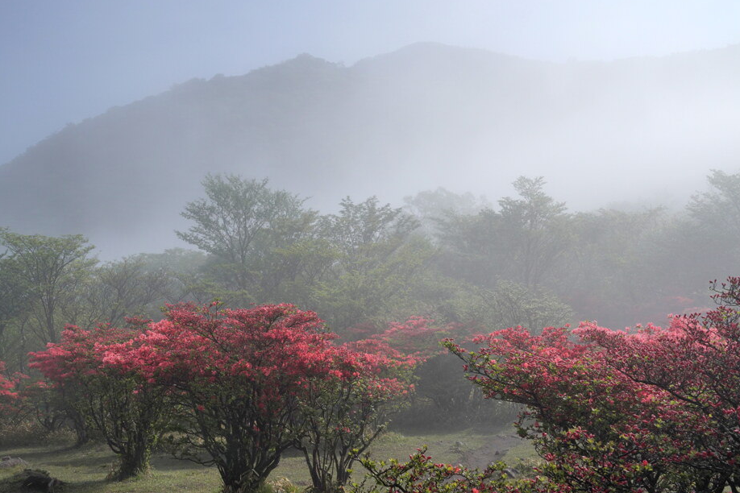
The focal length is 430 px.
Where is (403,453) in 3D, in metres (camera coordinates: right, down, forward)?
(1.10, 6.74, 13.98)

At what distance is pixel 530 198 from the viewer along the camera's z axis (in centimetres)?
3890

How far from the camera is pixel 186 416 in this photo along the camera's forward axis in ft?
30.2

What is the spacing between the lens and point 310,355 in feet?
27.3

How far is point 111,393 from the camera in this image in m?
11.3

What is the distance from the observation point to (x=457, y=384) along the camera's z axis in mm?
19354

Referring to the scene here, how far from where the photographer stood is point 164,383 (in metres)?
8.60

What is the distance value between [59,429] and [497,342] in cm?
1938

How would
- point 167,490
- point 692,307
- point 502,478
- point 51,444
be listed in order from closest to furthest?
point 502,478
point 167,490
point 51,444
point 692,307

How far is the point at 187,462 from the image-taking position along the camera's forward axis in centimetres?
1379

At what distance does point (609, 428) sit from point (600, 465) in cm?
99

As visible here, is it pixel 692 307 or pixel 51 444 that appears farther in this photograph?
pixel 692 307

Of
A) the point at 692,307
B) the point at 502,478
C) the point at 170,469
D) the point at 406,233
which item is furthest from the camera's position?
the point at 406,233

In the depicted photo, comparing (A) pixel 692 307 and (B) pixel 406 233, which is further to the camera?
(B) pixel 406 233

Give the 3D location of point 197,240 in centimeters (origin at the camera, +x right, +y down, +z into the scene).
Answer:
(-1560, -52, 3976)

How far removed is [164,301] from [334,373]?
39241mm

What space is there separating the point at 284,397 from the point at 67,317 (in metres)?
25.0

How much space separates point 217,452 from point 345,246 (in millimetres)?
28306

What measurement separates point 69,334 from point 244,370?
9191 millimetres

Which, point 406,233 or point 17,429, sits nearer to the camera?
point 17,429

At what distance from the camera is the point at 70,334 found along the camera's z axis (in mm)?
13996

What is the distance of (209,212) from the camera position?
39971 mm

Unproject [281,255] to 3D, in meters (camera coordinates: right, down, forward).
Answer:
(-6.56, 0.71, 32.56)
